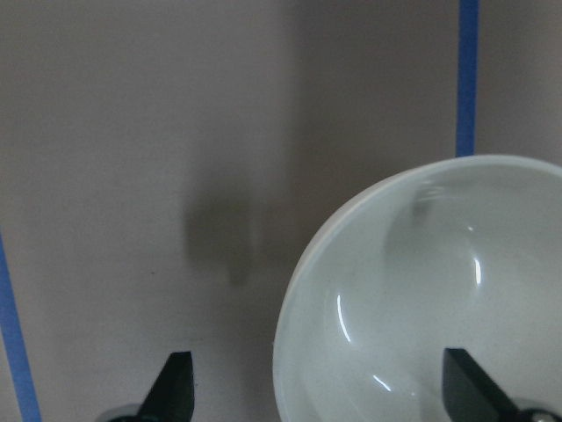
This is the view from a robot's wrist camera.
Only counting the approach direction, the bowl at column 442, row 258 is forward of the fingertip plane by 6 cm.
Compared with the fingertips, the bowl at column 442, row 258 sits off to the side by 7 cm to the right.
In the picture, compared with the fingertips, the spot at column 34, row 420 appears lower.
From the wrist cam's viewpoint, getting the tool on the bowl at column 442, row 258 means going up.
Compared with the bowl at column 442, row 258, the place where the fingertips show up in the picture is lower.
